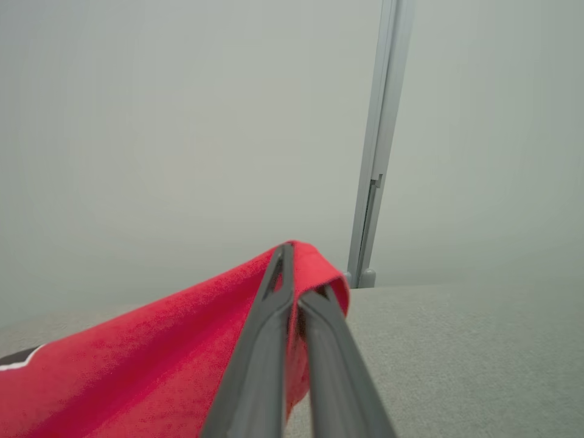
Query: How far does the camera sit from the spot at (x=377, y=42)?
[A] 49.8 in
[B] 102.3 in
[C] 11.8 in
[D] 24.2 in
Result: [D]
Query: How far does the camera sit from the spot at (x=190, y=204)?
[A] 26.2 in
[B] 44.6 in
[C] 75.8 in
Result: [A]
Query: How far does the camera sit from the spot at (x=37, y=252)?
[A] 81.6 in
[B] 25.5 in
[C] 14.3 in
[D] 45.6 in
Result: [B]
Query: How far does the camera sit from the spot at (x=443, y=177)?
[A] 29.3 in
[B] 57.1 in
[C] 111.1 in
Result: [A]
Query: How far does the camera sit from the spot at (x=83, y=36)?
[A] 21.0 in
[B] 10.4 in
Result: [A]
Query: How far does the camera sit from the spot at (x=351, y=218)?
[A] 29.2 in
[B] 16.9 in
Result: [A]
